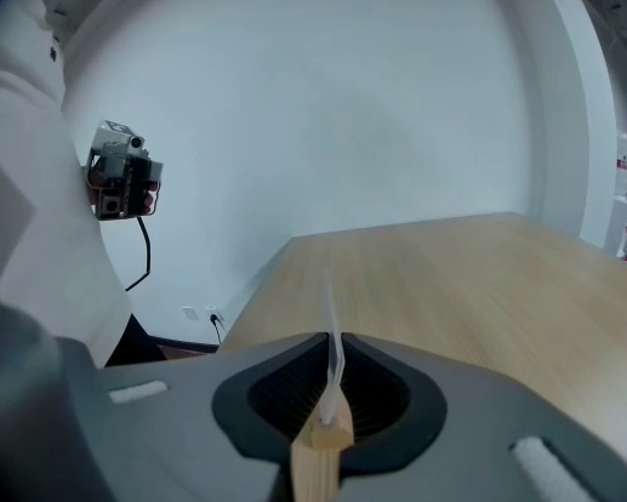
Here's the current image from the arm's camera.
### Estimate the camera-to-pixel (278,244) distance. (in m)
0.783 m

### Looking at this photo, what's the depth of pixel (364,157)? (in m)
0.598 m

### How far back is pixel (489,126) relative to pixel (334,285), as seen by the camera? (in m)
0.082 m

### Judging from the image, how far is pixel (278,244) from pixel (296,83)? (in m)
0.635 m

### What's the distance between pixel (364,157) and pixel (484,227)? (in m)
0.493 m

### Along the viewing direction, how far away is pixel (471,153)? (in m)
0.517 m

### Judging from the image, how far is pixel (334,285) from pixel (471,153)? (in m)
0.748 m

